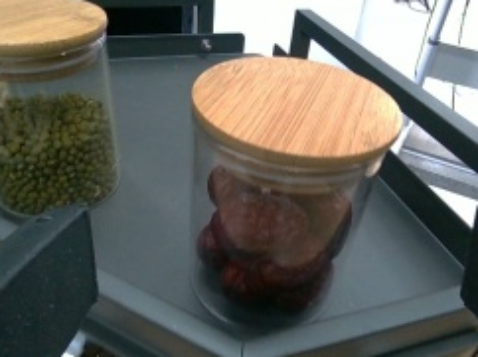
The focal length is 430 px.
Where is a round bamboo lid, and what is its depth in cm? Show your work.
Pixel: (289, 109)
Edges: (195, 103), (400, 120)
Size in pixels = sqrt((400 - 195)^2 + (120 - 103)^2) = 206 px
Actual size: about 6.2 cm
Distance = focal length * actual size / size in pixels = 430 * 6.2 / 206 = 12.9 cm
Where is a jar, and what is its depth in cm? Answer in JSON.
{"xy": [20, 42], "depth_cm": 14.9}
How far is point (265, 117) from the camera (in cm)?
12.4
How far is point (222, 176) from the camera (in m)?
0.13
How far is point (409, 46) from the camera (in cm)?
270.6
